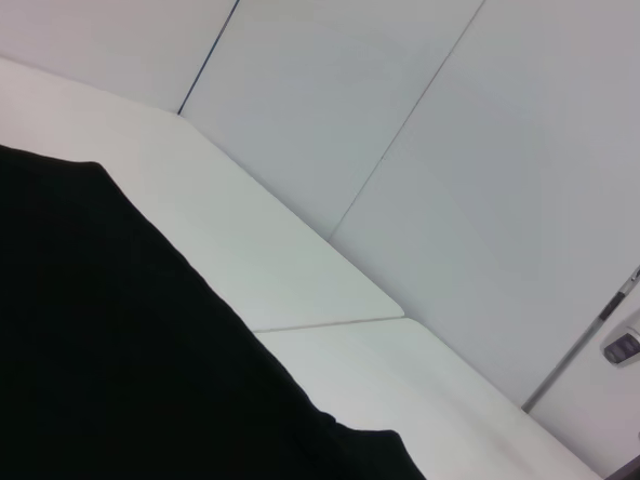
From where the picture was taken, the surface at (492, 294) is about 36 in away.
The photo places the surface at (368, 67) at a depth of 40 in.
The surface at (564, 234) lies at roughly 34 in from the camera.
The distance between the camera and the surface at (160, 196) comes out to 32 in.
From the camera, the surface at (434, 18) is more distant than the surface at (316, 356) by 11 in.
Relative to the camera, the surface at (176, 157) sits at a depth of 38 in.
